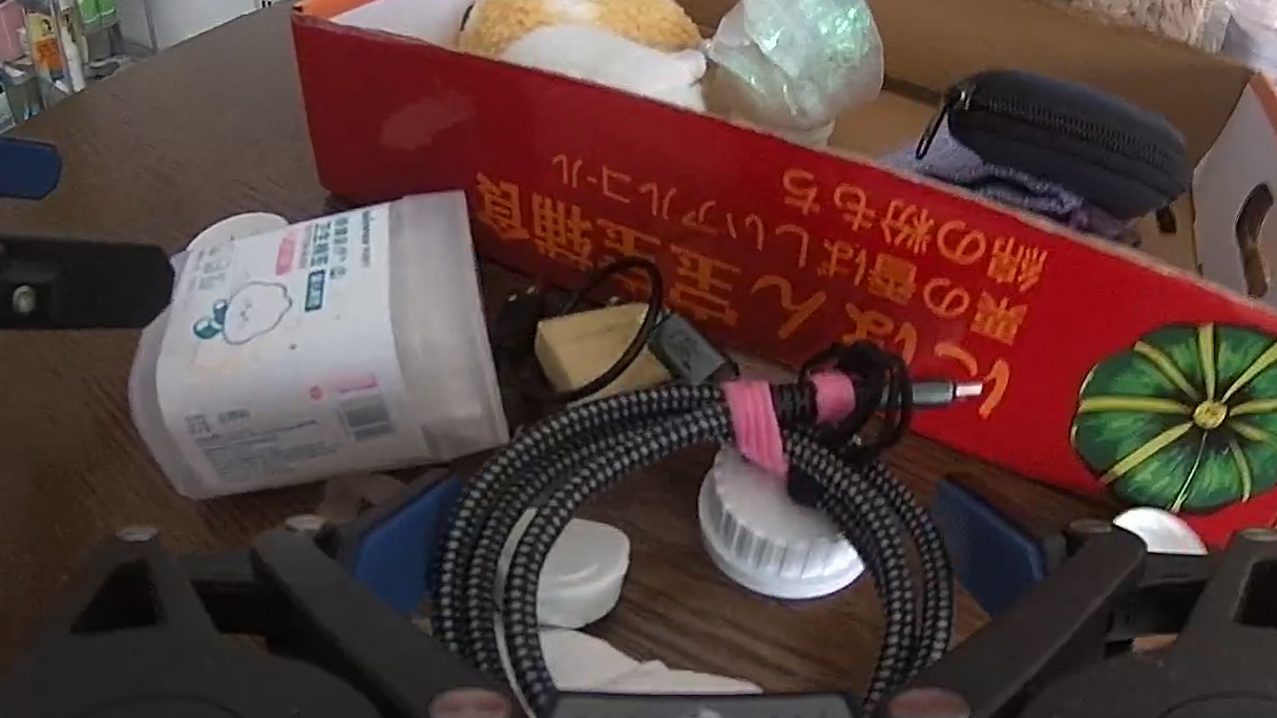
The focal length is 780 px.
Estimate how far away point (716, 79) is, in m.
0.26
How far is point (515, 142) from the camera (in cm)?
20.0
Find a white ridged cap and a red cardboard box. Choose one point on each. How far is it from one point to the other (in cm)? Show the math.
White ridged cap: pixel (780, 549), depth ≈ 14.9 cm
Red cardboard box: pixel (1135, 374), depth ≈ 15.0 cm
Offset in the image plane ≈ 8.5 cm
Depth offset = 15.0 - 14.9 = 0.1 cm
Total distance = √(offset in the image plane² + depth offset²) = √(8.5² + 0.1²) = 8.5 cm
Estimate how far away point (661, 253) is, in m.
0.20
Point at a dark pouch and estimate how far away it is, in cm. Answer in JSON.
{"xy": [1077, 138], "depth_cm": 18.1}
